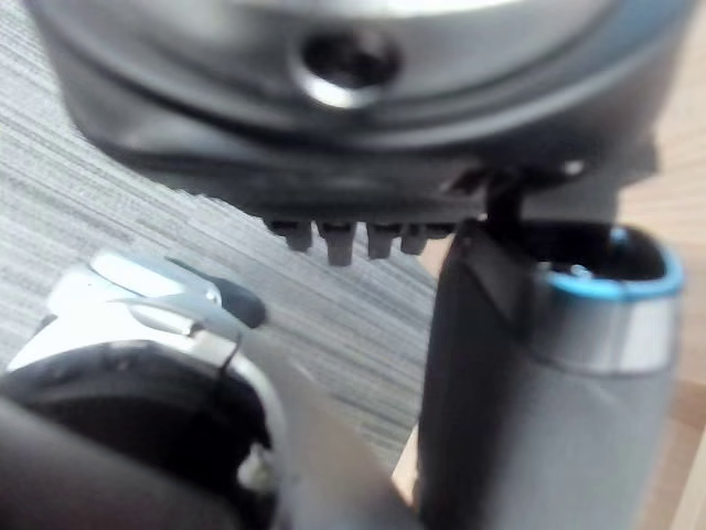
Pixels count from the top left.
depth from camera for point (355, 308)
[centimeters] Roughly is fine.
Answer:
The camera is 63 cm from point (355, 308).
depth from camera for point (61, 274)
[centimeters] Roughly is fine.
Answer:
The camera is 48 cm from point (61, 274).
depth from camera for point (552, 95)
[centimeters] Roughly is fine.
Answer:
The camera is 4 cm from point (552, 95).
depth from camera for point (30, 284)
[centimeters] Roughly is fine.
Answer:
The camera is 47 cm from point (30, 284).
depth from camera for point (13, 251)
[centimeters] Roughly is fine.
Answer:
The camera is 46 cm from point (13, 251).
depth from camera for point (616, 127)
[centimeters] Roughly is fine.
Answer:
The camera is 5 cm from point (616, 127).
